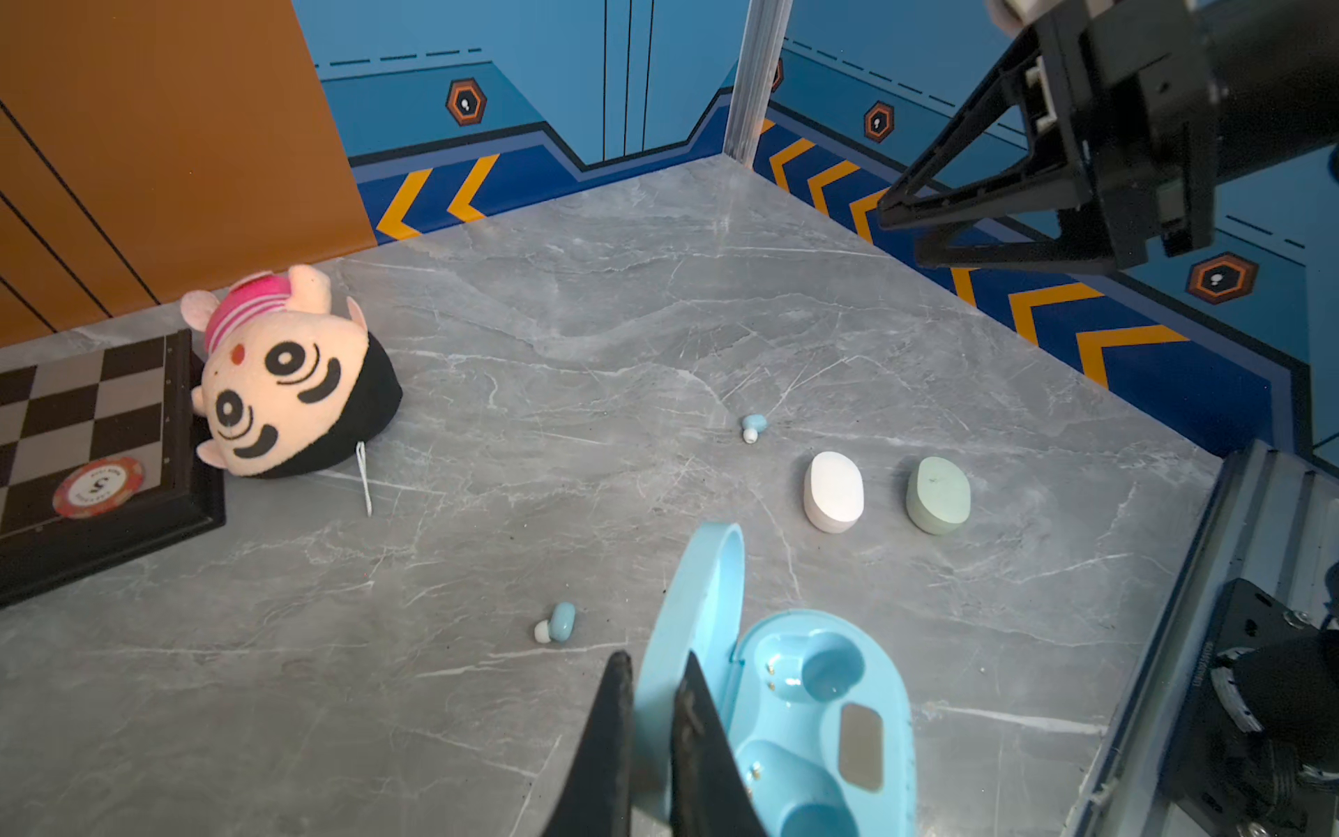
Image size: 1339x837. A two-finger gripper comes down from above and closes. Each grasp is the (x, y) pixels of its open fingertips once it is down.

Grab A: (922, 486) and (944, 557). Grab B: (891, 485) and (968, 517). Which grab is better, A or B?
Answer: B

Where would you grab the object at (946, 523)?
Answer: [[885, 459], [983, 518]]

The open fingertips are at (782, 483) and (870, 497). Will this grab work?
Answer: Yes

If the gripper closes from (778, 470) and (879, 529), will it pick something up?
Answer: Yes

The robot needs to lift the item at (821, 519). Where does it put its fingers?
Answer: [[788, 490], [866, 506]]

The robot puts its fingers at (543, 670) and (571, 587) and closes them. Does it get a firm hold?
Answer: Yes

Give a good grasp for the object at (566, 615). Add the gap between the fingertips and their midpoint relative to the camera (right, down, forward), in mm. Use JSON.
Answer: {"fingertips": [[517, 636], [592, 614]], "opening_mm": 47, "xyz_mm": [-61, 127, 295]}

